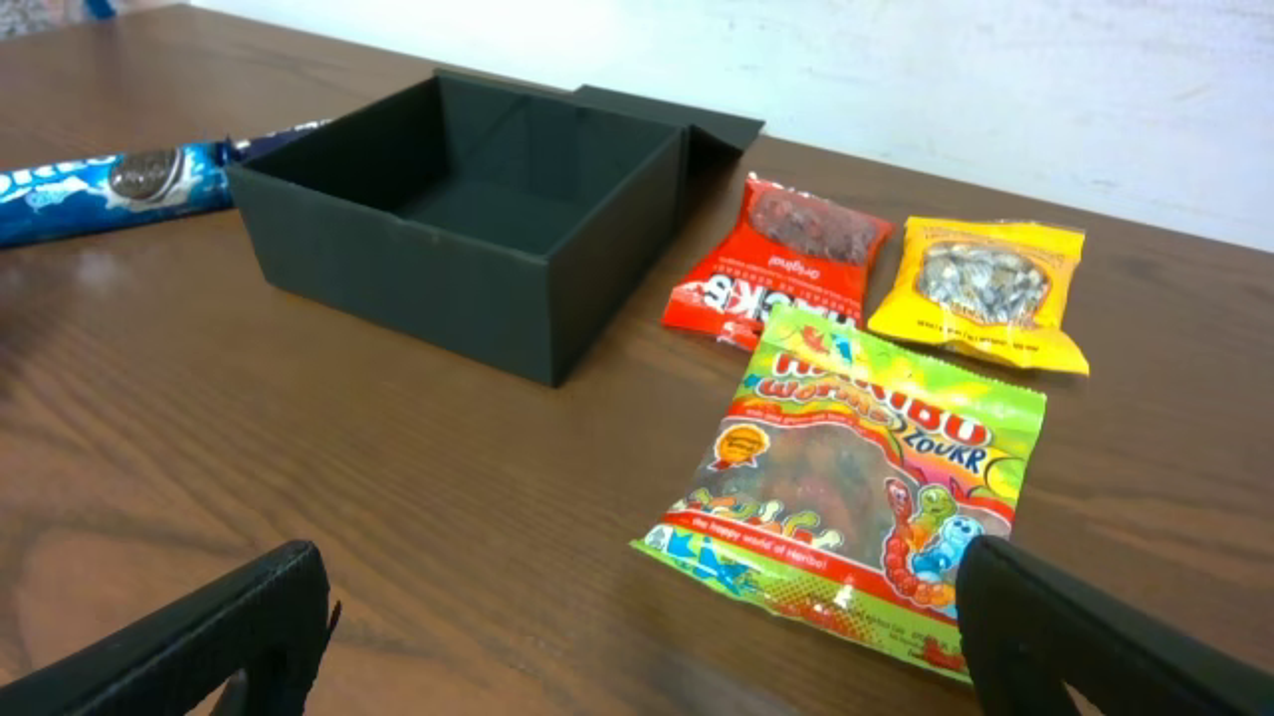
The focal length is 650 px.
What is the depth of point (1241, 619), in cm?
25.8
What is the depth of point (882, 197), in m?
0.519
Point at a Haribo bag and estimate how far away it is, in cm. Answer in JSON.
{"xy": [856, 488], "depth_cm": 27.5}
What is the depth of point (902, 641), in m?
0.233
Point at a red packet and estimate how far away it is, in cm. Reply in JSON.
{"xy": [781, 275], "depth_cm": 38.0}
